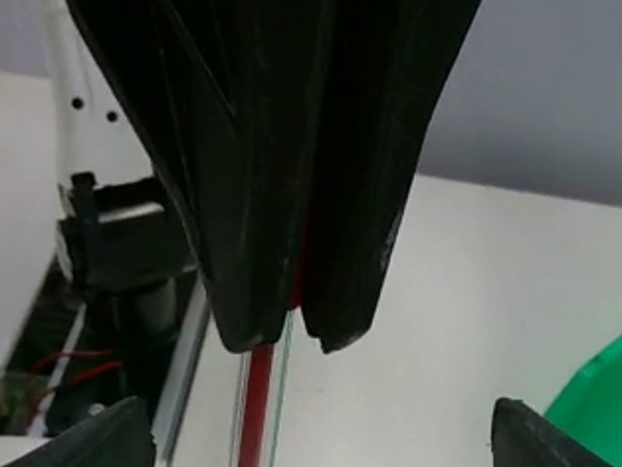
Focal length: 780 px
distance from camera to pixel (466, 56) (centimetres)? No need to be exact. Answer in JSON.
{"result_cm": 71}
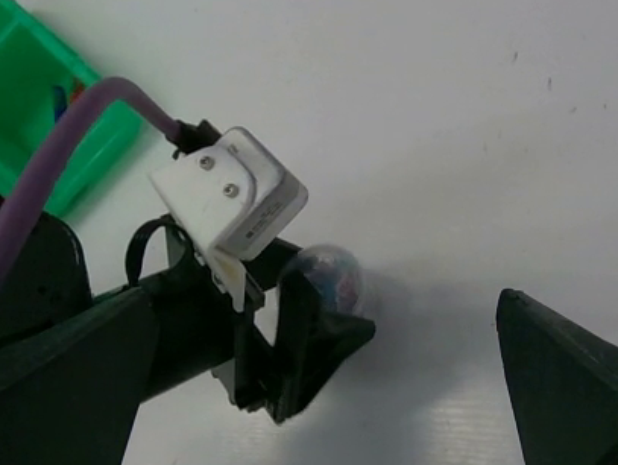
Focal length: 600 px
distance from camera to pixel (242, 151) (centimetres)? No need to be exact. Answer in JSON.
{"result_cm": 24}
